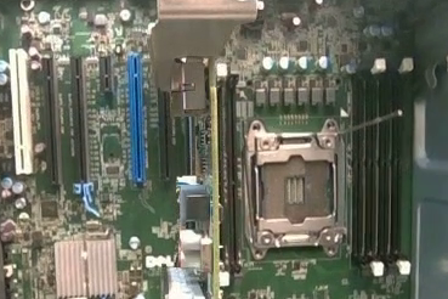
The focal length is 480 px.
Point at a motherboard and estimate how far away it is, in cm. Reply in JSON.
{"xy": [91, 151], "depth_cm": 35.0}
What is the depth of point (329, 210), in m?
0.359
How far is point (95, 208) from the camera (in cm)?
35.4
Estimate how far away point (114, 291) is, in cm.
35.4
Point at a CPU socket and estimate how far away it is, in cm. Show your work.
Position in the image: (291, 176)
Opposite edges: (292, 133), (296, 245)
Span in pixels = √((296 - 292)² + (245 - 133)²) = 112 px
Actual span ≈ 8.4 cm
Depth = focal length × actual span / span in pixels = 480 × 8.4 / 112 = 36.0 cm
